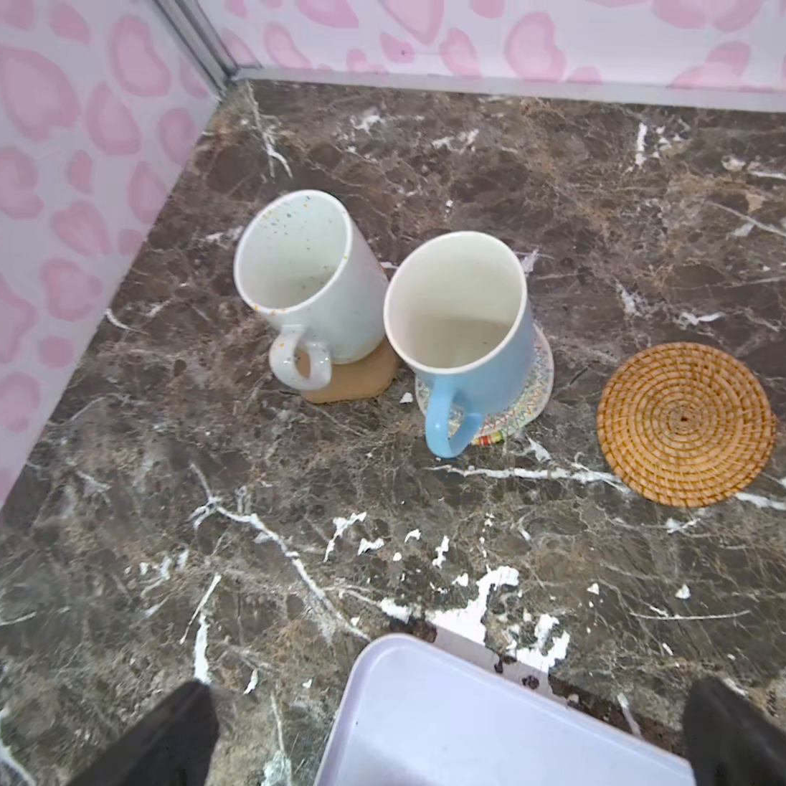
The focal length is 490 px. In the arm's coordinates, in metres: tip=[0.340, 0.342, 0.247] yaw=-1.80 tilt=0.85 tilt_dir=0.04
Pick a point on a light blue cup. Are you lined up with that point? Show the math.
Light blue cup: at (458, 320)
Where the gripper would land if lowered straight down: (547, 640)
Gap right in the image ≈ -0.037 m
Gap up in the image ≈ 0.184 m
Image right, in the arm's axes = (cos(yaw), sin(yaw)) = (cos(-1.80), sin(-1.80)) = (-0.227, -0.974)
Image up, in the arm's axes = (-sin(yaw), cos(yaw)) = (0.974, -0.227)
Move = gap right * image right + gap up * image up = -0.037 * (-0.227, -0.974) + 0.184 * (0.974, -0.227) = (0.188, -0.006) m
New position = tip + move = (0.340, 0.342) + (0.188, -0.006) = (0.528, 0.336) m
Length of the move = sqrt(0.188^2 + (-0.006)^2) = 0.188 m
Lined up (within 0.02 m)? 0.188 >= 0.02, so no
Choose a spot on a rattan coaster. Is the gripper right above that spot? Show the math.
Rattan coaster: at (684, 425)
Where the gripper would land if lowered straight down: (547, 640)
Gap right in the image ≈ 0.099 m
Gap up in the image ≈ 0.124 m
Image right, in the arm's axes = (cos(yaw), sin(yaw)) = (cos(-1.80), sin(-1.80)) = (-0.227, -0.974)
Image up, in the arm's axes = (-sin(yaw), cos(yaw)) = (0.974, -0.227)
Move = gap right * image right + gap up * image up = 0.099 * (-0.227, -0.974) + 0.124 * (0.974, -0.227) = (0.098, -0.125) m
New position = tip + move = (0.340, 0.342) + (0.098, -0.125) = (0.438, 0.217) m
Length of the move = sqrt(0.098^2 + (-0.125)^2) = 0.159 m
Lined up (within 0.02 m)? 0.159 >= 0.02, so no
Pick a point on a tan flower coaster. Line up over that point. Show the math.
Tan flower coaster: at (351, 381)
Where the gripper would land if lowered straight down: (547, 640)
Gap right in the image ≈ -0.143 m
Gap up in the image ≈ 0.183 m
Image right, in the arm's axes = (cos(yaw), sin(yaw)) = (cos(-1.80), sin(-1.80)) = (-0.227, -0.974)
Image up, in the arm's axes = (-sin(yaw), cos(yaw)) = (0.974, -0.227)
Move = gap right * image right + gap up * image up = -0.143 * (-0.227, -0.974) + 0.183 * (0.974, -0.227) = (0.211, 0.098) m
New position = tip + move = (0.340, 0.342) + (0.211, 0.098) = (0.551, 0.440) m
Length of the move = sqrt(0.211^2 + 0.098^2) = 0.233 m
Lined up to begin with (within 0.02 m)? 0.233 >= 0.02, so no
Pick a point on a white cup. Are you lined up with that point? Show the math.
White cup: at (309, 275)
Where the gripper would land if lowered straight down: (547, 640)
Gap right in the image ≈ -0.170 m
Gap up in the image ≈ 0.263 m
Image right, in the arm's axes = (cos(yaw), sin(yaw)) = (cos(-1.80), sin(-1.80)) = (-0.227, -0.974)
Image up, in the arm's axes = (-sin(yaw), cos(yaw)) = (0.974, -0.227)
Move = gap right * image right + gap up * image up = -0.170 * (-0.227, -0.974) + 0.263 * (0.974, -0.227) = (0.295, 0.106) m
New position = tip + move = (0.340, 0.342) + (0.295, 0.106) = (0.635, 0.448) m
Length of the move = sqrt(0.295^2 + 0.106^2) = 0.313 m
Lined up (within 0.02 m)? 0.313 >= 0.02, so no
